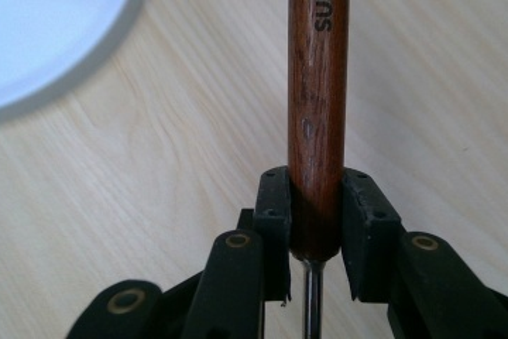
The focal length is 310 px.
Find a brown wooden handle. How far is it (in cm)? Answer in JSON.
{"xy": [318, 47], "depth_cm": 8.5}
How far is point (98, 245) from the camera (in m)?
0.160
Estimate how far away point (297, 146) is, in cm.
9.1
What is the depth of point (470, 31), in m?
0.186
